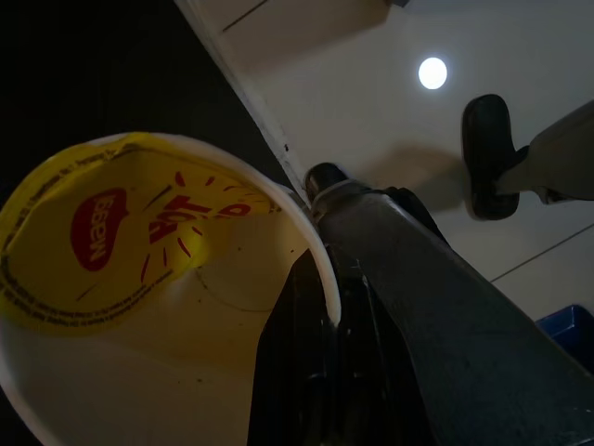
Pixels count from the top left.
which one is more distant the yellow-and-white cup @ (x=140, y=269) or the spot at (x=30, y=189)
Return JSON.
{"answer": "yellow-and-white cup @ (x=140, y=269)"}
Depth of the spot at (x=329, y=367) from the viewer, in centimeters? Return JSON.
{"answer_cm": 7}
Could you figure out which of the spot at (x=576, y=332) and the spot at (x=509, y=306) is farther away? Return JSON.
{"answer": "spot at (x=576, y=332)"}
